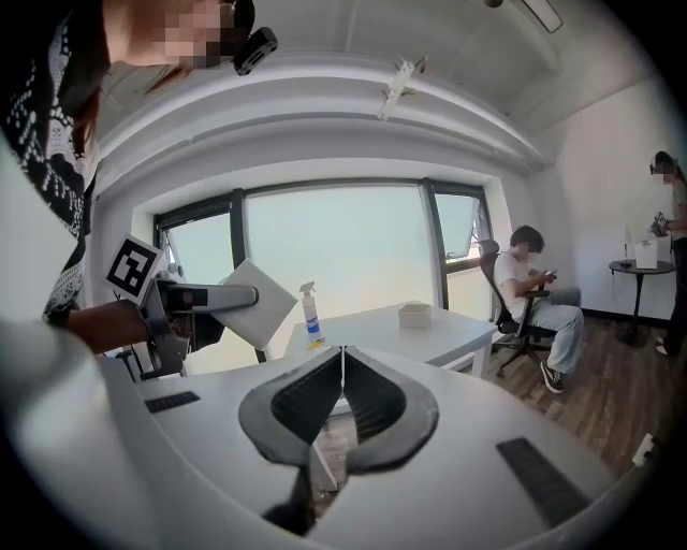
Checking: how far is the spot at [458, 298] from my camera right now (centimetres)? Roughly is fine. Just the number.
154
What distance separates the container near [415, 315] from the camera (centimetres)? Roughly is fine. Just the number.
64
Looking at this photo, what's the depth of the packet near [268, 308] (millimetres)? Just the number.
208
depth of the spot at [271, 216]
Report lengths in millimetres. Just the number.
1219
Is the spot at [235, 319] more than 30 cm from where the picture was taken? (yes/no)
No
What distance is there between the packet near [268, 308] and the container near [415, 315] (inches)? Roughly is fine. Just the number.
24
